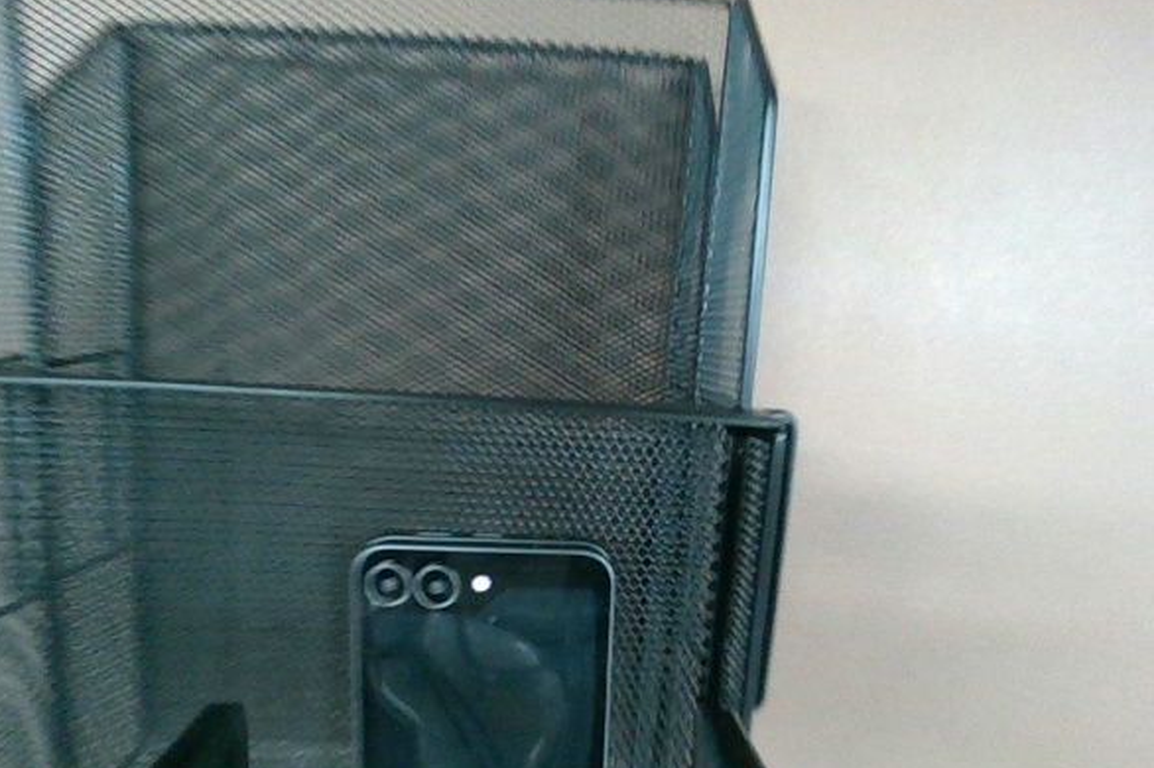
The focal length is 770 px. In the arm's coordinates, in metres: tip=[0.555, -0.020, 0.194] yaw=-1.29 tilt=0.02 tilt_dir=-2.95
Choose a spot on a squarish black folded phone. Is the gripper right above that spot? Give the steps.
Squarish black folded phone: pixel (481, 678)
Spot straight below the gripper: (488, 642)
Gap right in the picture ≈ -0.002 m
Gap up in the picture ≈ -0.011 m
Picture right, in the arm's axes = (cos(yaw), sin(yaw)) = (cos(-1.29), sin(-1.29)) = (0.277, -0.961)
Picture up, in the arm's axes = (-sin(yaw), cos(yaw)) = (0.961, 0.277)
Move = gap right × picture right + gap up × picture up = -0.002 × (0.277, -0.961) + (-0.011) × (0.961, 0.277) = (-0.011, -0.001) m
Goal = tip + move = (0.555, -0.020) + (-0.011, -0.001) = (0.544, -0.021) m
Distance to move = √((-0.011)² + (-0.001)²) = 0.011 m
Lined up (within 0.02 m)? 0.011 < 0.02, so yes
